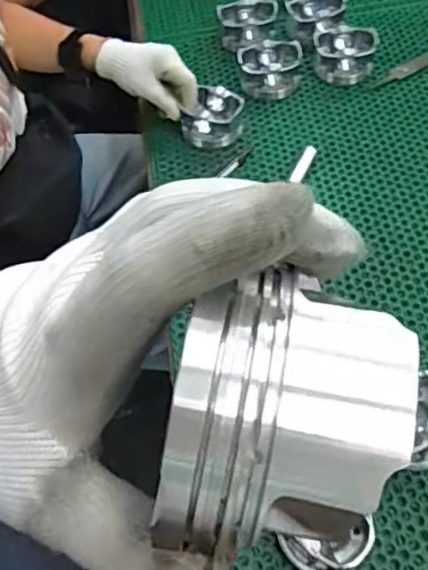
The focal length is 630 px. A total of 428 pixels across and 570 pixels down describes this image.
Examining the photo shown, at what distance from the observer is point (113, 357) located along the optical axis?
15.6 centimetres

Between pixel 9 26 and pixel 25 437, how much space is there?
77.5 cm

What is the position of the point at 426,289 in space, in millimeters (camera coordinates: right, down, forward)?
(230, 2, 678)

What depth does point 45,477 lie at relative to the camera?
17.9cm

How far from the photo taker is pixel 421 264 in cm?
70.0

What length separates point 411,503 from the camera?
22.61 inches

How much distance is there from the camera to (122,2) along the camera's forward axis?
100.9 cm

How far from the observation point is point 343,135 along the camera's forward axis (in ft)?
2.62

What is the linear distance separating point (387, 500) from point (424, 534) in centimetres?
4.0

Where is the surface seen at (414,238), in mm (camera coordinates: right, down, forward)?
(232, -55, 719)

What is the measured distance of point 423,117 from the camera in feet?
2.62

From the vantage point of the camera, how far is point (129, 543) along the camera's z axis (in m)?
0.17

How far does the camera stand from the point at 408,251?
71.0 cm

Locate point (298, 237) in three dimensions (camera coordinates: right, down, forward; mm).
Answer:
(18, -11, 134)
